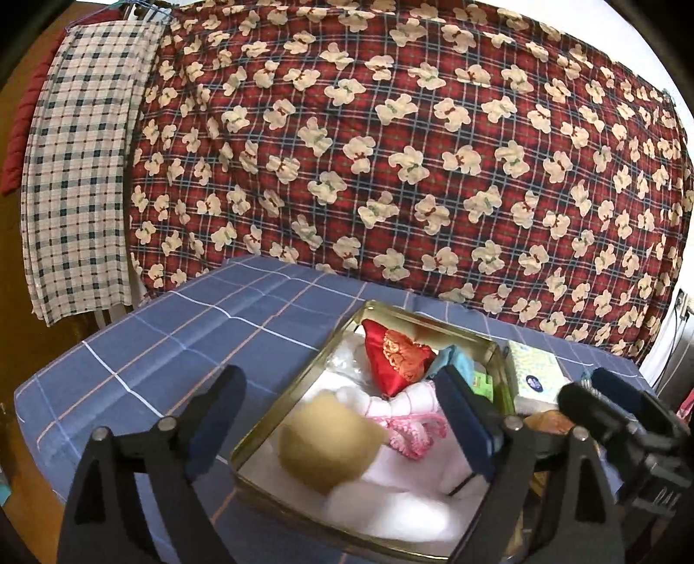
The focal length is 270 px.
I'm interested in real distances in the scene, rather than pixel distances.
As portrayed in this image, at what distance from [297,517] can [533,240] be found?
57.0 centimetres

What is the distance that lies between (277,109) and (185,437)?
0.58 m

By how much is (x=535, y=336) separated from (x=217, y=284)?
0.65 metres

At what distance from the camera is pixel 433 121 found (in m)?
0.38

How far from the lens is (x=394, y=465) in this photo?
180 millimetres

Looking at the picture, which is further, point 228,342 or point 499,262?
point 499,262

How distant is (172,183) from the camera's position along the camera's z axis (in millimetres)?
577

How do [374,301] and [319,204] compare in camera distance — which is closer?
[374,301]

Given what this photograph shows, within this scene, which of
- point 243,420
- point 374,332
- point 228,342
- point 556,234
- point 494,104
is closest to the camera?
point 243,420

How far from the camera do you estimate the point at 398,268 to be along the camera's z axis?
1.716 feet

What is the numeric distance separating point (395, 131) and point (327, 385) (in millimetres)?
433

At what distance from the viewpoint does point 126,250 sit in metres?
0.63

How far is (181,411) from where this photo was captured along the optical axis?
7.57 inches

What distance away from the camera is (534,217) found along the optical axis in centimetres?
40.2

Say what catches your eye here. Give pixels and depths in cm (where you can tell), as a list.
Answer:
- gold tin box (277, 403): 17.2 cm
- red embroidered pouch (397, 360): 24.1 cm
- teal cloth (455, 360)
- tissue pack (533, 373): 24.5 cm
- bear-print quilt (390, 152): 42.8 cm
- tan soft ball (325, 447): 12.9 cm

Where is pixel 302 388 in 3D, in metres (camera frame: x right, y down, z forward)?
(-0.031, 0.078, 0.215)

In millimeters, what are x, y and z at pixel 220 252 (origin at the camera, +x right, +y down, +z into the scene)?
(-309, -115, 637)

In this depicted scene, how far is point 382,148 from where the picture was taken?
42.9cm
